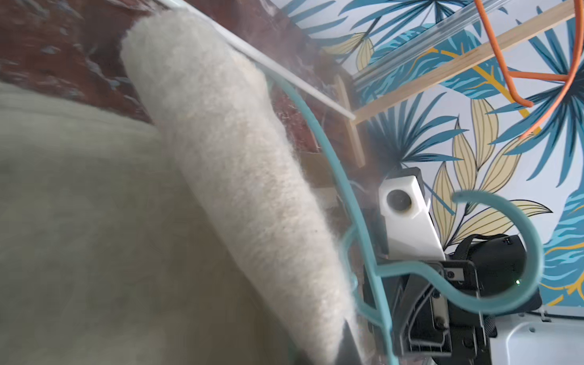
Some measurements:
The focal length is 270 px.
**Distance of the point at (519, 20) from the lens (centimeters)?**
58.0 cm

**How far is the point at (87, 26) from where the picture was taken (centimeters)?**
22.7 cm

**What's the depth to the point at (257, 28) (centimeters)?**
43.2 cm

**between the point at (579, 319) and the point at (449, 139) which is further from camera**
the point at (449, 139)

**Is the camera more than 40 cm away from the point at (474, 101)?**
yes

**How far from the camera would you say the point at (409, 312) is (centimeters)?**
17.3 cm

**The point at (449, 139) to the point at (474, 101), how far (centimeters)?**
10.5 cm

